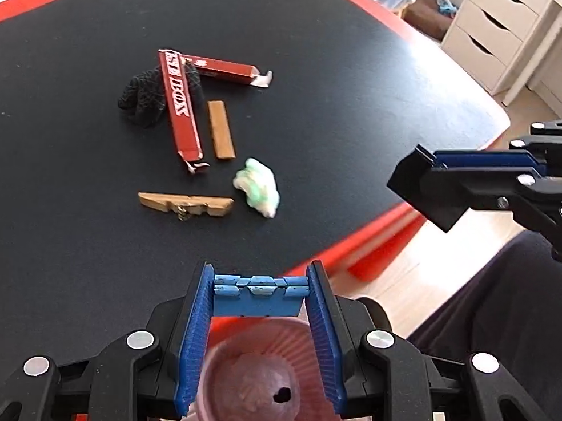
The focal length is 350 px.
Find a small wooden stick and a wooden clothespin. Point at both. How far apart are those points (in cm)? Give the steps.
Small wooden stick: pixel (221, 137), depth ≈ 25.8 cm
Wooden clothespin: pixel (187, 206), depth ≈ 21.1 cm
Difference across the image ≈ 5.1 cm
Depth difference = 25.8 - 21.1 = 4.7 cm
Distance = √(difference across the image² + depth difference²) = √(5.1² + 4.7²) = 6.9 cm
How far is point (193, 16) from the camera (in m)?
0.366
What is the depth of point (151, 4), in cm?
37.3
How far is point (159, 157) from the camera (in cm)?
24.3
